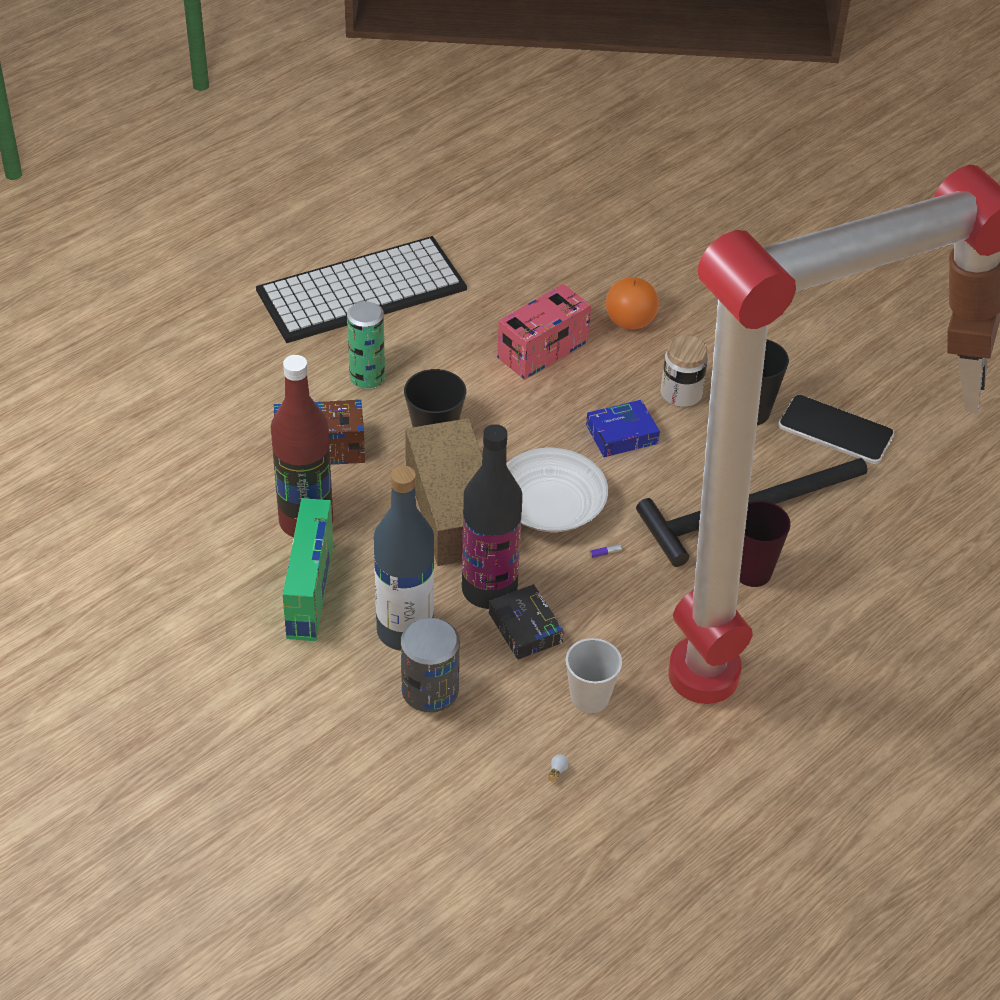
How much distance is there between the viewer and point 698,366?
2797 millimetres

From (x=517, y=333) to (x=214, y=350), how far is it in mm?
463

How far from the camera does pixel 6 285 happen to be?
2990 mm

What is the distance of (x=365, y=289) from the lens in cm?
298.1

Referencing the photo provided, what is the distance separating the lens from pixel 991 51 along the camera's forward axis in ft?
11.432

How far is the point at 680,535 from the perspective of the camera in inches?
105.19

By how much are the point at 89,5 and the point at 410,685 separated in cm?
168.2

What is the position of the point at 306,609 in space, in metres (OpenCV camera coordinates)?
(-0.251, 0.142, 2.491)

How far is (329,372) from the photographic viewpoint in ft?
9.450

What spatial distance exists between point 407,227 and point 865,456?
842 millimetres

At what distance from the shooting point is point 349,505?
2.703m

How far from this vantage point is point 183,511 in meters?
2.687

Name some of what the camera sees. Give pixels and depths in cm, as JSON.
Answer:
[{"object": "bowl", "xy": [558, 488], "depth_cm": 273.0}]

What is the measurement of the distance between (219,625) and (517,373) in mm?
630

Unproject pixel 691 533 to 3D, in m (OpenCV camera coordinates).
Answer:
(0.267, 0.047, 2.686)

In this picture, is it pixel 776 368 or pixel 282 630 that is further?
pixel 776 368

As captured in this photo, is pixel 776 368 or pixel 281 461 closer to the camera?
pixel 281 461

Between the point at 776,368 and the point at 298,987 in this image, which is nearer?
the point at 298,987
